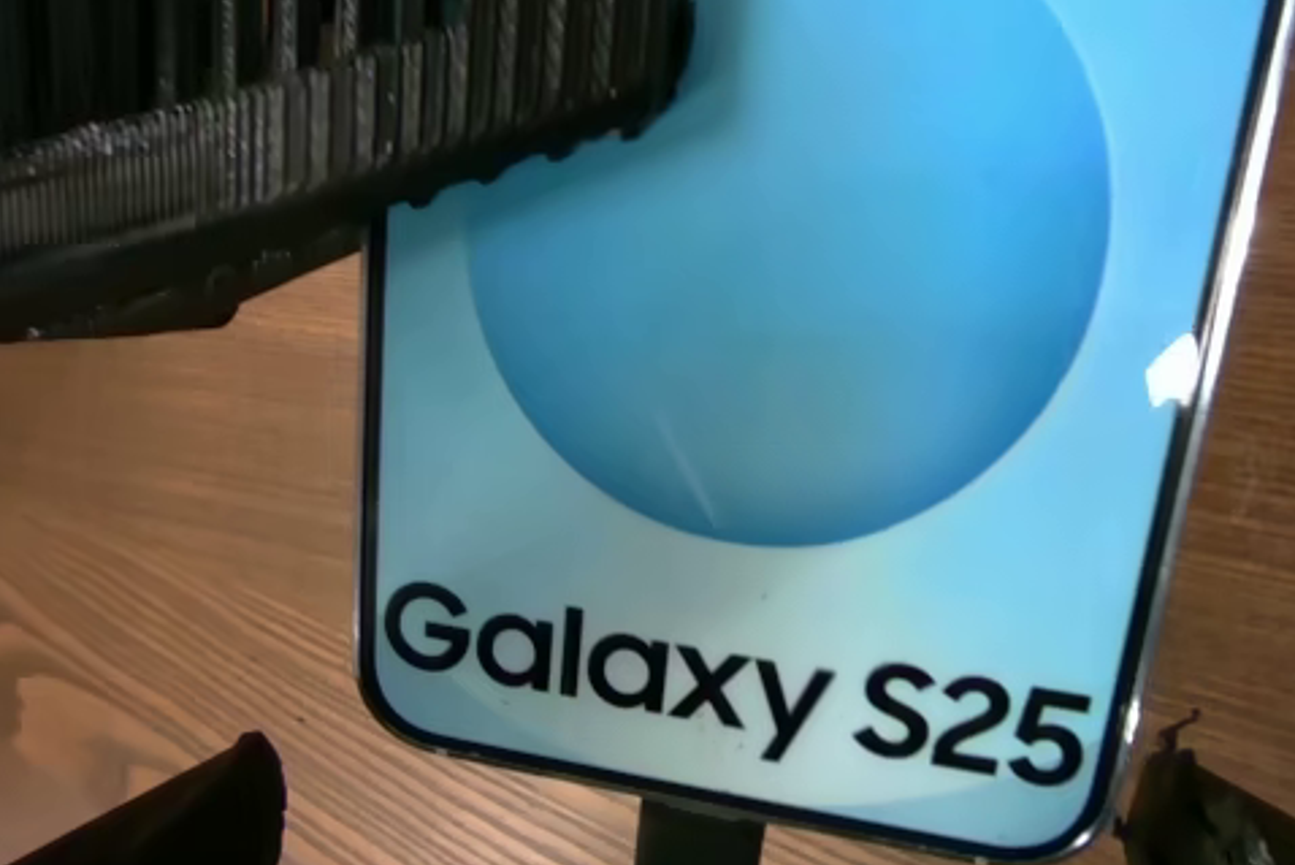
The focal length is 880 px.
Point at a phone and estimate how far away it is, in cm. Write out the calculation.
Location: (797, 348)
Endpoints: (365, 266), (1199, 437)
Apparent size = √((1199 - 365)² + (437 - 266)²) = 851 px
Real size ≈ 7.1 cm
Distance = focal length × real size / apparent size = 880 × 7.1 / 851 = 7.3 cm
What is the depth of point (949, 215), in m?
0.068
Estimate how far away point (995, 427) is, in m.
0.069
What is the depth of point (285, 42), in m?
0.067
